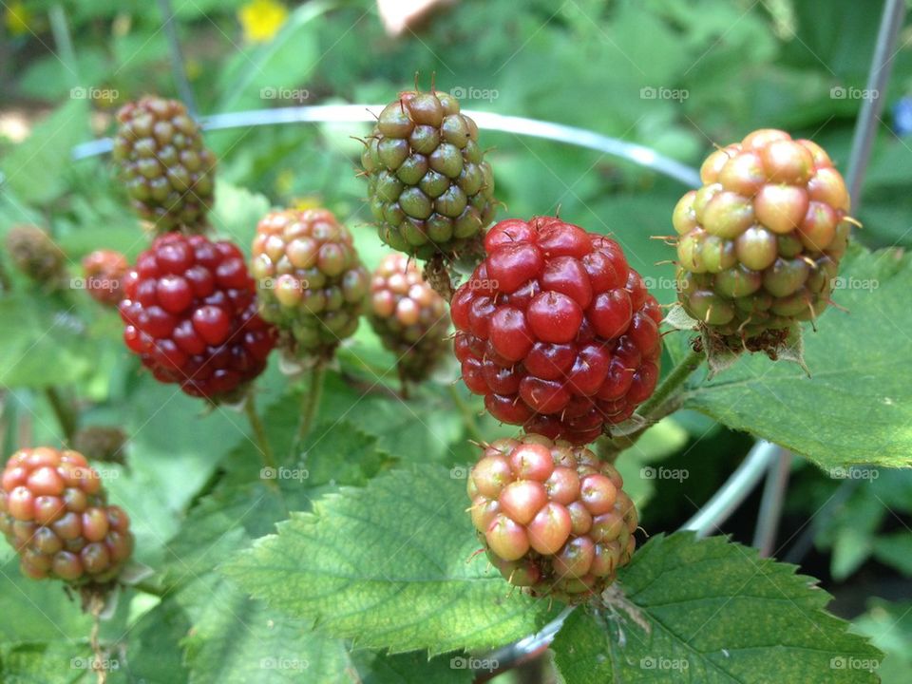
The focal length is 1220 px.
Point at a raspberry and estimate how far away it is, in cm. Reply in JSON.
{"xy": [557, 331], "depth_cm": 12.2}
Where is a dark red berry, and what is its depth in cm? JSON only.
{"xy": [196, 316], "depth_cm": 15.2}
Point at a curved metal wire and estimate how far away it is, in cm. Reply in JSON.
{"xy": [482, 119], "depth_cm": 19.6}
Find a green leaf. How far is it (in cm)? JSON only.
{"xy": [389, 568], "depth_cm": 14.0}
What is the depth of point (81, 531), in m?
0.150
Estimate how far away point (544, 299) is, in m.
0.122
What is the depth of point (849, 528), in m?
0.272
